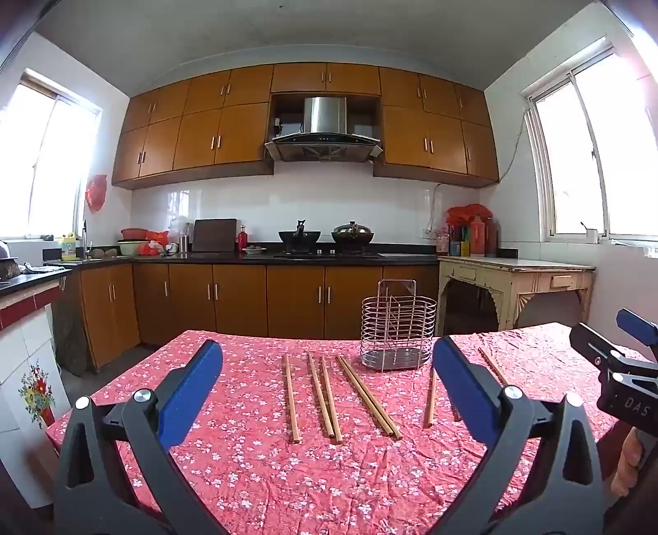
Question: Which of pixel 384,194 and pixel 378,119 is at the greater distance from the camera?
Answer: pixel 384,194

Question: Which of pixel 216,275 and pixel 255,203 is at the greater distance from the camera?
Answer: pixel 255,203

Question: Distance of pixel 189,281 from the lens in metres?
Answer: about 1.58 m

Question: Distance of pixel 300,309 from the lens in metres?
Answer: about 1.63 m

